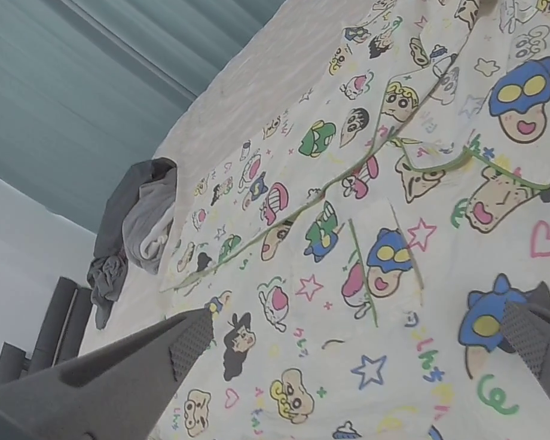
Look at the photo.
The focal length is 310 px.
Query: Depth difference? point column 248, row 53 vs. point column 375, row 68.
A. 420 millimetres B. 787 millimetres C. 224 millimetres D. 1478 millimetres
Result: B
Query: Which is further off, point column 158, row 128 or point column 262, row 231?
A. point column 262, row 231 B. point column 158, row 128
Result: B
Query: Please identify which of point column 119, row 176 and point column 329, row 366 is nearest the camera.
A. point column 329, row 366 B. point column 119, row 176
Result: A
